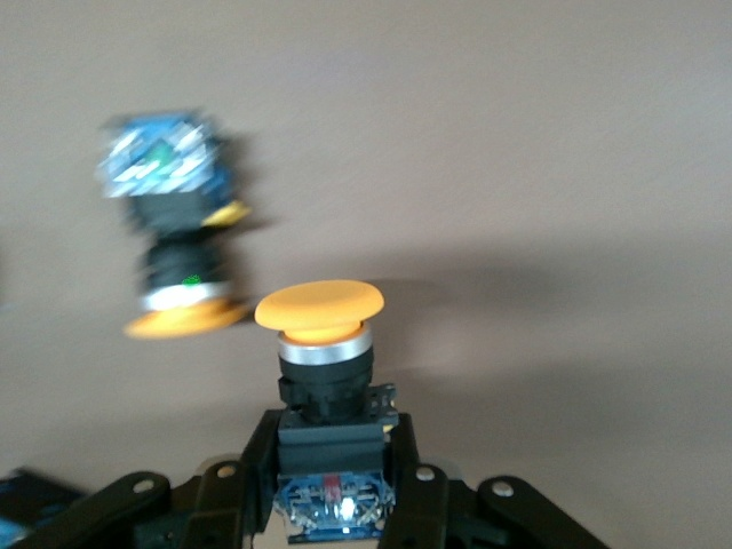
### How much distance separates the camera from the spot at x=145, y=404?
18.9 cm.

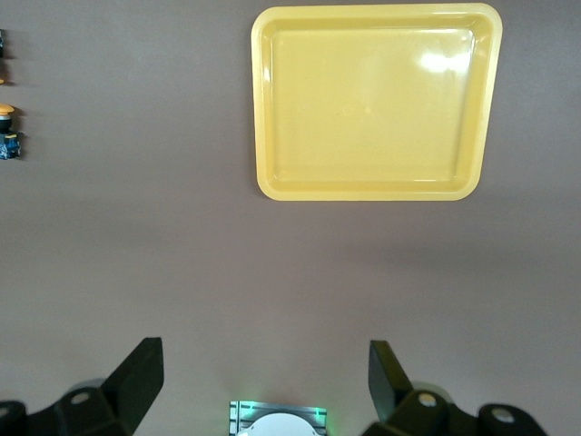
### How much distance separates the camera from the spot at x=2, y=304?
64.7 cm.

